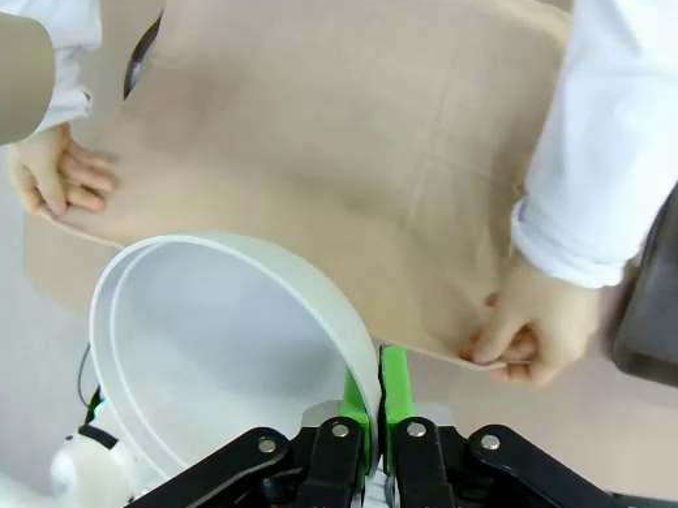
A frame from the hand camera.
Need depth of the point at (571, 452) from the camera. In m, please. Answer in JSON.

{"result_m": 0.436}

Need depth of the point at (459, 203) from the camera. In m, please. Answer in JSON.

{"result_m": 0.416}

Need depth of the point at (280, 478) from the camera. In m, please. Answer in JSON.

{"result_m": 0.097}

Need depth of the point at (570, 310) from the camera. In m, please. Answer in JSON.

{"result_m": 0.285}

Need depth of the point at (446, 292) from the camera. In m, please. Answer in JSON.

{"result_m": 0.417}

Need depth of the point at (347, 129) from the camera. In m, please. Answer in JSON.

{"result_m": 0.430}

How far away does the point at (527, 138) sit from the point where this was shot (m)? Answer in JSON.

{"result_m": 0.390}

